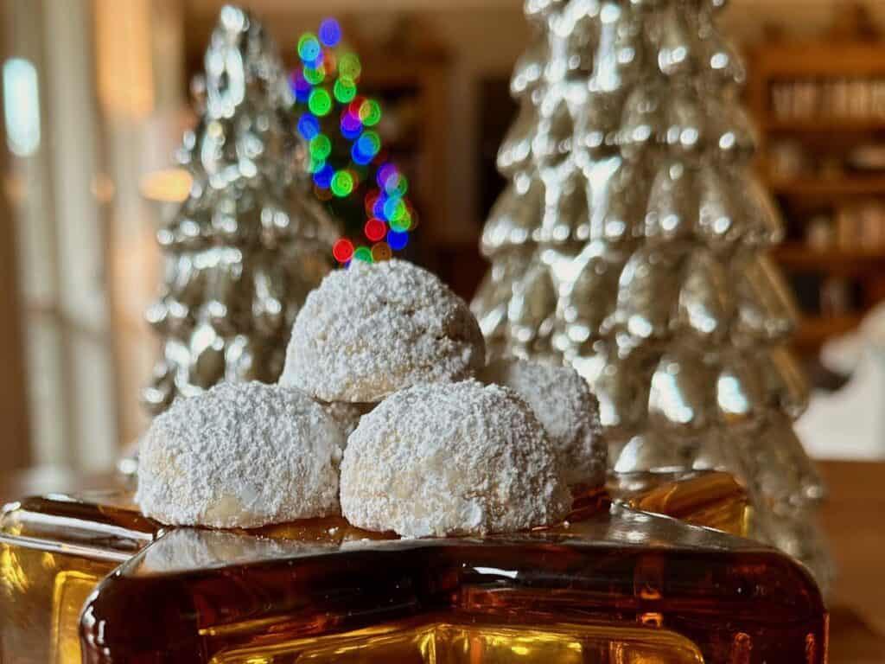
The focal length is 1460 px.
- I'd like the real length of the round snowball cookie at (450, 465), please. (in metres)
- 0.034 m
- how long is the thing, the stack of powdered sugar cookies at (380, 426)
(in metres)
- 0.073 m
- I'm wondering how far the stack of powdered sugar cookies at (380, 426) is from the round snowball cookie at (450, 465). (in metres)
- 0.013 m
